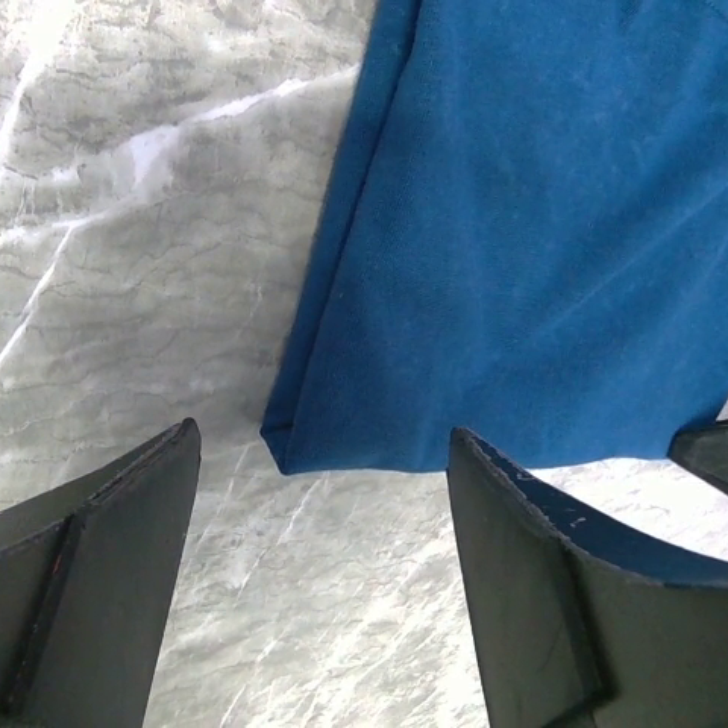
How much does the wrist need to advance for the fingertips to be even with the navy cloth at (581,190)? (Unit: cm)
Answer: About 8.4 centimetres along the axis.
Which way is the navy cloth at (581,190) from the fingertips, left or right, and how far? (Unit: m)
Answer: Estimate: 0.080 metres to the right.
